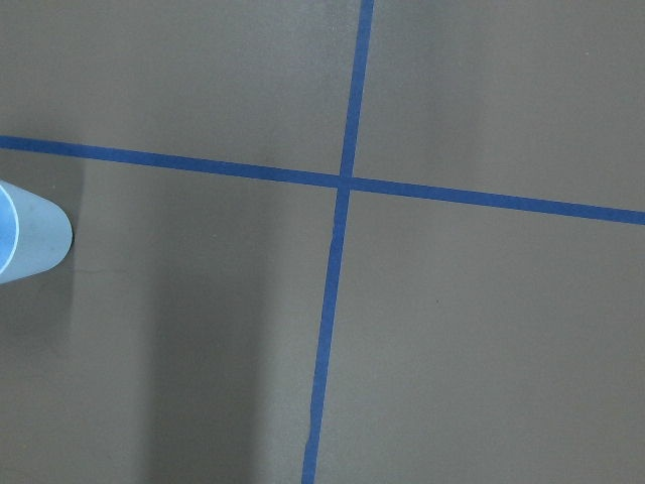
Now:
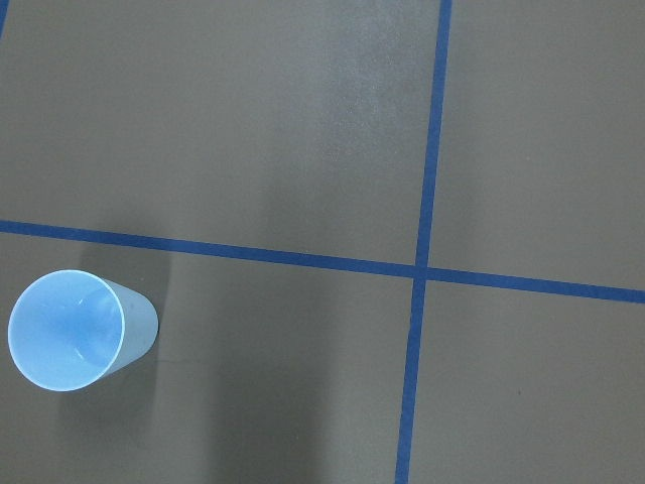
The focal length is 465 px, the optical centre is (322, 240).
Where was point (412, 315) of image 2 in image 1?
[335, 225]
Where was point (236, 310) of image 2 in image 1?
[154, 219]
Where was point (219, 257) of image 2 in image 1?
[135, 165]
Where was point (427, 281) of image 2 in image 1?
[351, 192]
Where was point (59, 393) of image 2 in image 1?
out of view
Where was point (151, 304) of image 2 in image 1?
[63, 212]
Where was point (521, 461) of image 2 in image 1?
[436, 366]
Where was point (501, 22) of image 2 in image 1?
out of view
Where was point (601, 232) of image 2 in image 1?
[528, 143]
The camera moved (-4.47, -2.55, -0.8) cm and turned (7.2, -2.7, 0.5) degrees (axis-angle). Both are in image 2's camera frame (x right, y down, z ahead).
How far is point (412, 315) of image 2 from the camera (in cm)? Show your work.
Same point in image 1: (335, 225)
Lens distortion: small
Without the rotation = (335, 225) rotated by (-7.2, 2.7, -0.5) degrees = (357, 283)
Disparity in x = 357 - 412 = -55 px
Pixels from centre = 357 - 322 = 35 px
Depth = (focal length × move right - pixels from centre × move ahead) / disparity = (465 × (-4.47) - 35 × (-0.8)) / (-55) = (-2078.55 - (-28)) / (-55) = -2050.55 / (-55) = 37.3 cm
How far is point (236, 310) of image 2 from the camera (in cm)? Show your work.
Same point in image 1: (154, 219)
Lens distortion: small
Without the rotation = (154, 219) rotated by (-7.2, 2.7, -0.5) degrees = (178, 279)
Disparity in x = 178 - 236 = -58 px
Pixels from centre = 178 - 322 = -144 px
Depth = (focal length × move right - pixels from centre × move ahead) / disparity = (465 × (-4.47) - (-144) × (-0.8)) / (-58) = (-2078.55 - 115.2) / (-58) = -2193.75 / (-58) = 37.8 cm
